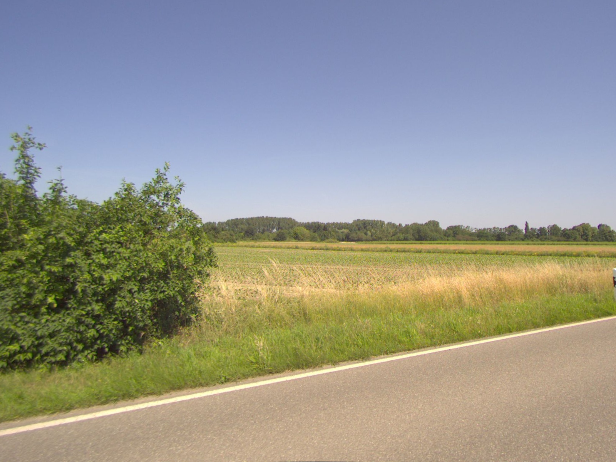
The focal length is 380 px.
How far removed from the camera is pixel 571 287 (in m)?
11.1

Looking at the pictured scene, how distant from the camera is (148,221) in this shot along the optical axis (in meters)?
6.36

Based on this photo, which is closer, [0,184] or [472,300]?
[0,184]

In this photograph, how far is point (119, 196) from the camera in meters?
6.09

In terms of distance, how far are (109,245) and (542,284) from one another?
10949mm

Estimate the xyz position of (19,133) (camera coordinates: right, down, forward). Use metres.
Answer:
(-3.37, -1.10, 4.56)

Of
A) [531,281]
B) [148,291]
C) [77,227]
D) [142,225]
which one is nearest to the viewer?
[77,227]

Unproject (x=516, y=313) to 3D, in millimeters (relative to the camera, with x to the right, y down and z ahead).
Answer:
(4052, 1543, 7217)

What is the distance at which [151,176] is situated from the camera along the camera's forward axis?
6608mm

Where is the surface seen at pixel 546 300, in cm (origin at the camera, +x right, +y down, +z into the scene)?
(549, 153, 853)

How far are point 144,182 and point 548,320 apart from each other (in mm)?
7840

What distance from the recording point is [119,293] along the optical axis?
4.92m

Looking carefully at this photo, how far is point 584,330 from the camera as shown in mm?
6472

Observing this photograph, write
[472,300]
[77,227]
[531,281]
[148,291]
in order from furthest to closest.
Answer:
1. [531,281]
2. [472,300]
3. [148,291]
4. [77,227]

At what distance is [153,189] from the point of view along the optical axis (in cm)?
623

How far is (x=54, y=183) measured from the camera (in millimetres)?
4778

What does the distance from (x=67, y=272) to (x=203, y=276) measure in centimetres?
202

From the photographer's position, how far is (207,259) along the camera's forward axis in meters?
6.54

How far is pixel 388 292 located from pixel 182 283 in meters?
4.37

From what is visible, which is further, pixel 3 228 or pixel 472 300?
pixel 472 300

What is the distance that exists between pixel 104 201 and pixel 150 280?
124 cm

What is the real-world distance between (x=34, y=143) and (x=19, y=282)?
1.65m

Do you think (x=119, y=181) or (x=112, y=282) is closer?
(x=112, y=282)
